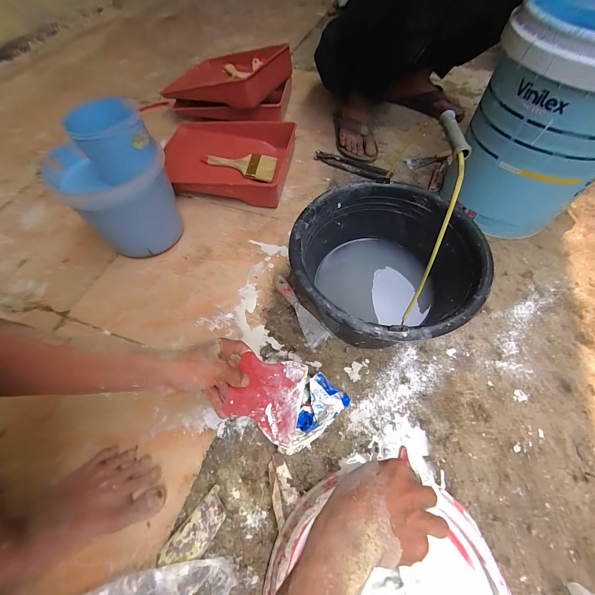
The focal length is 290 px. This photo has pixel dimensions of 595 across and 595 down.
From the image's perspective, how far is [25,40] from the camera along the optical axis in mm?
1394

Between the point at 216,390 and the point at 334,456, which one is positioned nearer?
the point at 216,390

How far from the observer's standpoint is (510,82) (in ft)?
1.615

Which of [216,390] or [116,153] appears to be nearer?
[216,390]

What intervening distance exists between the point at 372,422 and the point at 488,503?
19.2 cm

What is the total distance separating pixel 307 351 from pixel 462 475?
0.310 meters

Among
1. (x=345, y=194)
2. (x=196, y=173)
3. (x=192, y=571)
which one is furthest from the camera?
(x=196, y=173)

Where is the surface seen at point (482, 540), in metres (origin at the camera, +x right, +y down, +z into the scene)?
(0.252, 0.331, 0.393)

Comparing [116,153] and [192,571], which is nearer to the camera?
[192,571]

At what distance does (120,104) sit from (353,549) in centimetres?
68.5

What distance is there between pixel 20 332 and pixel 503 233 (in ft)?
2.866

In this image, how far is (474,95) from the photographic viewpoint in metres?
1.056

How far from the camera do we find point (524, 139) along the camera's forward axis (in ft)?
1.689

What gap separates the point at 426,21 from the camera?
0.604 metres

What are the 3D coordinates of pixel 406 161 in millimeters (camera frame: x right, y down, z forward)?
(307, -381, 812)

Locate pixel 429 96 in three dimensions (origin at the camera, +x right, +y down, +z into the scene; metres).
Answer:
(0.435, -0.661, 0.951)

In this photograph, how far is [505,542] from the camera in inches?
15.85

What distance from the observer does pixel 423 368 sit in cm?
53.0

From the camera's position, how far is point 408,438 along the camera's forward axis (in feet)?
1.550

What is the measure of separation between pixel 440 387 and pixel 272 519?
346 millimetres

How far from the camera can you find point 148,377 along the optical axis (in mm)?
345

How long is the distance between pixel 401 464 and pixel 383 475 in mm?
26

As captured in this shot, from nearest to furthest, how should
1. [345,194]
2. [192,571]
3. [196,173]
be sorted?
[192,571], [345,194], [196,173]
